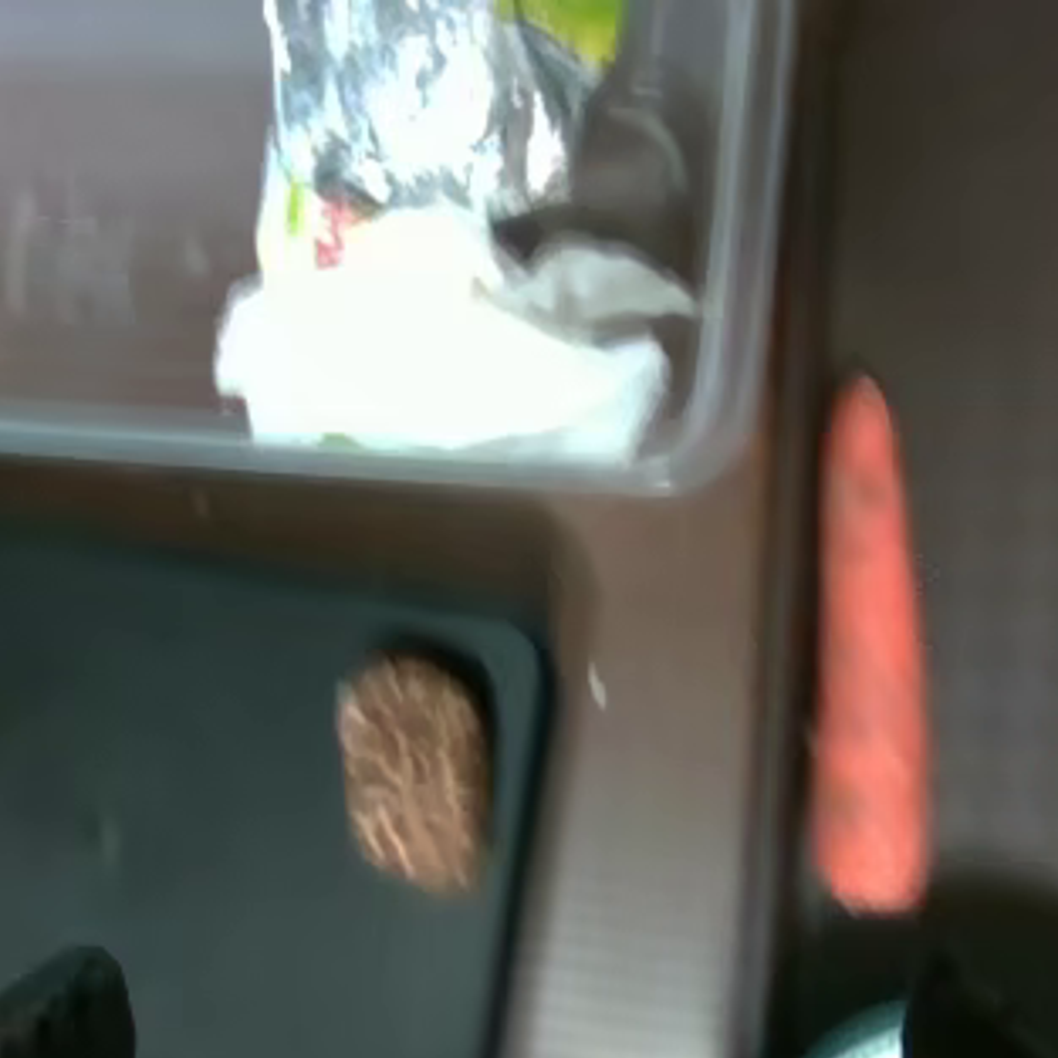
End to end, the orange carrot spans about 14 centimetres.
In this image, the depth of the orange carrot is roughly 27 centimetres.
